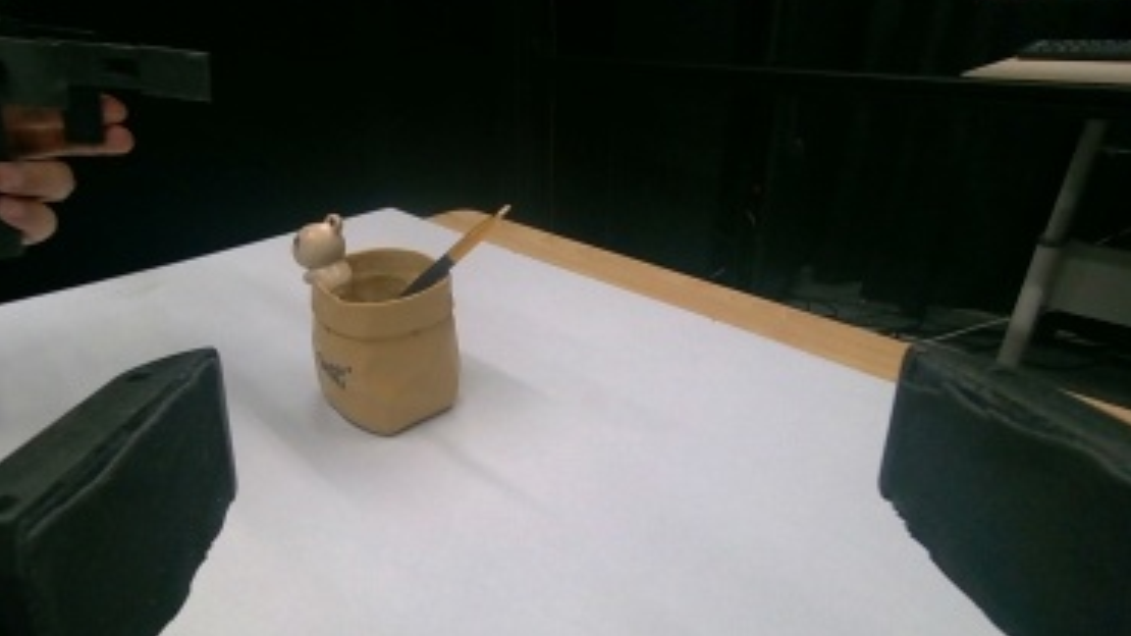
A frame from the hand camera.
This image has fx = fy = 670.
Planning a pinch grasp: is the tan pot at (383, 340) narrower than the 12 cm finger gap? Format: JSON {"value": true}
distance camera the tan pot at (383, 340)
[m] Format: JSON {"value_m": 0.32}
